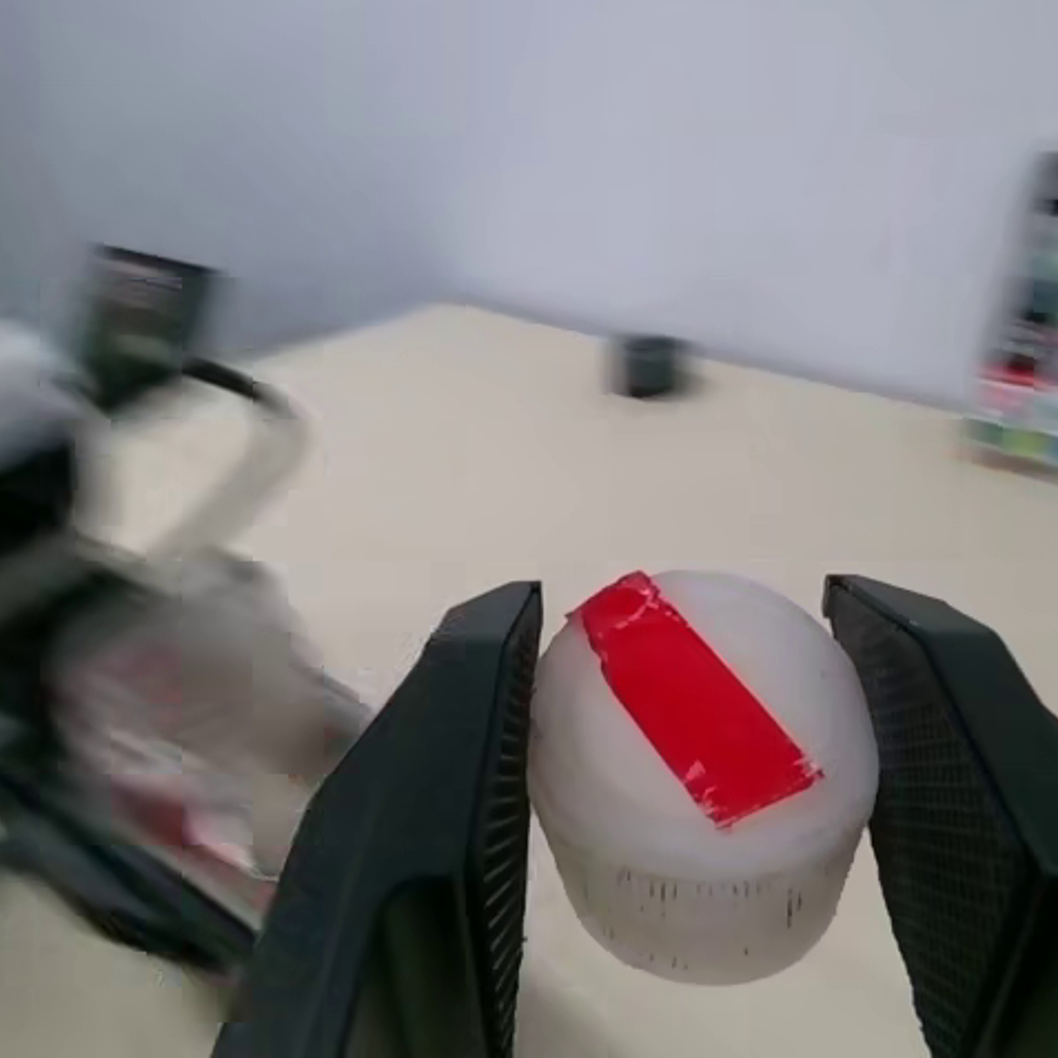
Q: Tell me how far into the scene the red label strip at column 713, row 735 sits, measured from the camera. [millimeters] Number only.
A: 76
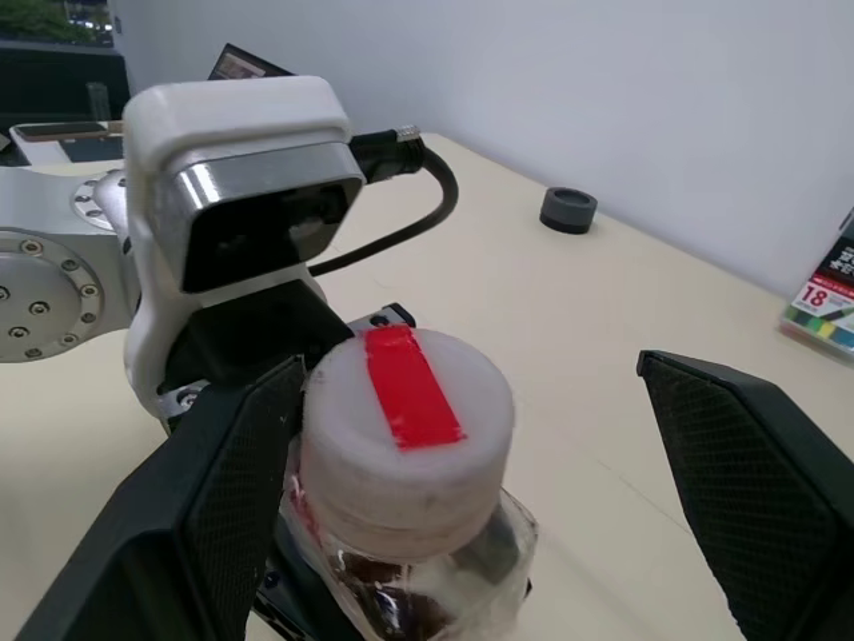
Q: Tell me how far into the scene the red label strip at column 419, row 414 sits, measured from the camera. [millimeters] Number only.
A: 96
